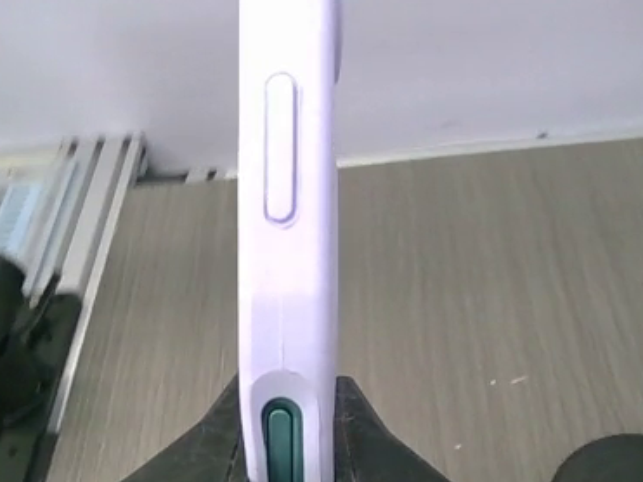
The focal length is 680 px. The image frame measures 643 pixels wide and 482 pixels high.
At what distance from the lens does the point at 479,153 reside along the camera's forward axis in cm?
64.0

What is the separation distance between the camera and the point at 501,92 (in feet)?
2.207

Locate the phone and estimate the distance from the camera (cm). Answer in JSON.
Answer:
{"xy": [292, 222], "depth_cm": 8.2}

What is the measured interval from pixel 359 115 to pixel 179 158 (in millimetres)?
200

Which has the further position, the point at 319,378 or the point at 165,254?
the point at 165,254

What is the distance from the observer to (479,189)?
0.606 meters

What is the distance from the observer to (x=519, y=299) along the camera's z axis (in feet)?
1.699

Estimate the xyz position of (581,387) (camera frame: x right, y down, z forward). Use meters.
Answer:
(0.178, 0.100, 0.459)

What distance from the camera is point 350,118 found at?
695 millimetres

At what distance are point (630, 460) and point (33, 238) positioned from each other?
1.731ft

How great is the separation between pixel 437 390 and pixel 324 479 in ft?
1.325

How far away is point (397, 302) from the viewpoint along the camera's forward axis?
20.85 inches

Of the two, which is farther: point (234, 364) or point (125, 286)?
point (125, 286)

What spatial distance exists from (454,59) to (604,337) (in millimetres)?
298

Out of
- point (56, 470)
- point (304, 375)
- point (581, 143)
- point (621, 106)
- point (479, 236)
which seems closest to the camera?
point (304, 375)

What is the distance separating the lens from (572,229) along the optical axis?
0.559 meters

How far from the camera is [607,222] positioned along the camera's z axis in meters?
0.561

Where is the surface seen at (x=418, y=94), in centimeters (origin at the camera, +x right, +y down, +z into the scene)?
(9.3, -14.0, 67.5)
